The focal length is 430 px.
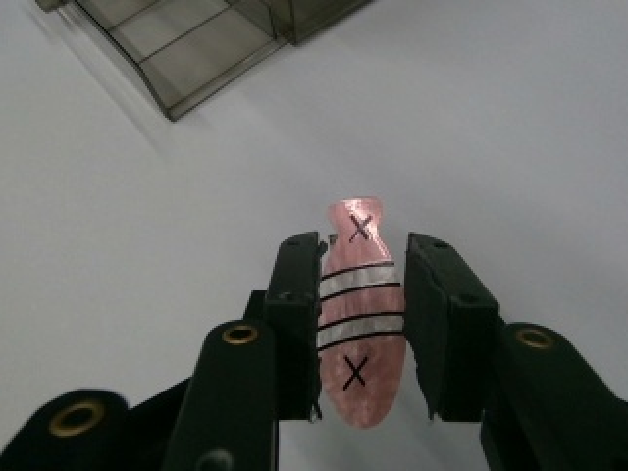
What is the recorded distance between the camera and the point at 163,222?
0.168m

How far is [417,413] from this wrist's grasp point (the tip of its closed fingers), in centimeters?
5.5

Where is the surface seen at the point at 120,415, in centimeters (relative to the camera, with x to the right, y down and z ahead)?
(-2.6, 2.4, 5.7)

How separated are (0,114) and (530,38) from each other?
255 millimetres

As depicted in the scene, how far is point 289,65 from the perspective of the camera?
0.203 meters

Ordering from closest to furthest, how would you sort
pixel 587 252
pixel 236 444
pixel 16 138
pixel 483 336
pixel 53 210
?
pixel 236 444
pixel 483 336
pixel 587 252
pixel 53 210
pixel 16 138

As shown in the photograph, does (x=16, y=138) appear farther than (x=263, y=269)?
Yes

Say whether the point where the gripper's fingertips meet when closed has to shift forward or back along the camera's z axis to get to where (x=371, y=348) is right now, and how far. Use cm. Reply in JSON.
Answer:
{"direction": "back", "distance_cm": 2.2}

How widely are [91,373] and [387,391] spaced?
105 millimetres

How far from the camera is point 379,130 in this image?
181 millimetres

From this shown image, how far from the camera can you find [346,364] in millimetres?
90

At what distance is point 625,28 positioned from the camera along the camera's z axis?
200 millimetres

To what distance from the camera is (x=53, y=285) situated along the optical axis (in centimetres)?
15.9

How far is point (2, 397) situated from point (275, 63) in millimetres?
172

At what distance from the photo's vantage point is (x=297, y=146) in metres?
0.180

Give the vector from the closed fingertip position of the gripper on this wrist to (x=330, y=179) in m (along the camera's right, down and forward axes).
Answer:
(-0.003, -0.029, 0.059)

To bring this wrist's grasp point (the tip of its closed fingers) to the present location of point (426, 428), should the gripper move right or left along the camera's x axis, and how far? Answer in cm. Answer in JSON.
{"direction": "right", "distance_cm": 2.3}

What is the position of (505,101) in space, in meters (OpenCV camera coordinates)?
(0.084, -0.059, 0.184)

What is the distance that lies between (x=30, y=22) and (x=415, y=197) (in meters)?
0.231

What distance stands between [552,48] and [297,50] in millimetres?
121

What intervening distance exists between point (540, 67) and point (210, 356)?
199mm

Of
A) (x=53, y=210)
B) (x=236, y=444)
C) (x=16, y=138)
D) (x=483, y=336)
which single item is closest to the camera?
(x=236, y=444)

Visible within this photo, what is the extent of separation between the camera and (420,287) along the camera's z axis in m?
0.083

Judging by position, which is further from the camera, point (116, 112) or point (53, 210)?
point (116, 112)

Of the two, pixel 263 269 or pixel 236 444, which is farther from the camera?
pixel 263 269

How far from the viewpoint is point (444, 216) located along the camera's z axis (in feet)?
0.526

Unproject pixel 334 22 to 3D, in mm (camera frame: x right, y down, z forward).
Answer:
(10, -107, 213)
